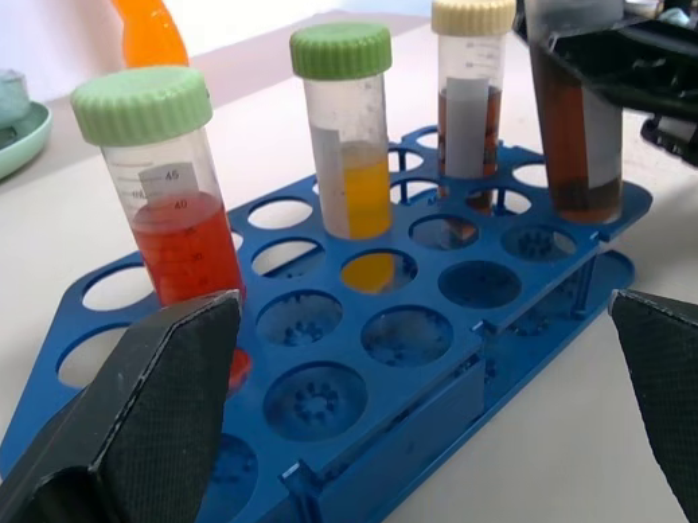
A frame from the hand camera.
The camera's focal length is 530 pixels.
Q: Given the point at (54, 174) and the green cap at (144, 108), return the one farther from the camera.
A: I think the point at (54, 174).
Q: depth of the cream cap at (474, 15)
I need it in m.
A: Roughly 0.210 metres from the viewpoint.
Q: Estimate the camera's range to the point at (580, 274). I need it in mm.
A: I'd estimate 205 millimetres.
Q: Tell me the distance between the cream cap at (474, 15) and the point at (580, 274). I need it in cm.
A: Roughly 11.2 centimetres in a straight line.
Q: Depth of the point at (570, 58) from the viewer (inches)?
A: It's about 6.8 inches away.
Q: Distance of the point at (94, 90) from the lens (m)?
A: Estimated at 0.144 metres.
